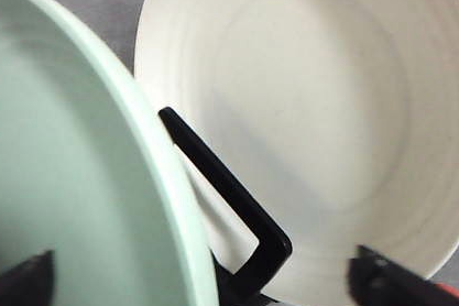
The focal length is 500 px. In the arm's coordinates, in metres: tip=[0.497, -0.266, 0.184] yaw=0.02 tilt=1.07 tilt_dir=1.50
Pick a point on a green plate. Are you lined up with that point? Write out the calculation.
Green plate: pixel (28, 145)
Spot straight below the gripper: (203, 264)
Offset right in the image ~ -0.064 m
Offset up in the image ~ 0.066 m
Image right, in the arm's axes = (cos(yaw), sin(yaw)) = (cos(0.02), sin(0.02)) = (1.000, 0.020)
Image up, in the arm's axes = (-sin(yaw), cos(yaw)) = (-0.020, 1.000)
Move = offset right * image right + offset up * image up = -0.064 * (1.000, 0.020) + 0.066 * (-0.020, 1.000) = (-0.065, 0.065) m
New position = tip + move = (0.497, -0.266) + (-0.065, 0.065) = (0.432, -0.201) m
Length of the move = sqrt((-0.065)**2 + 0.065**2) = 0.092 m
Lined up (within 0.02 m)? 0.092 >= 0.02, so no
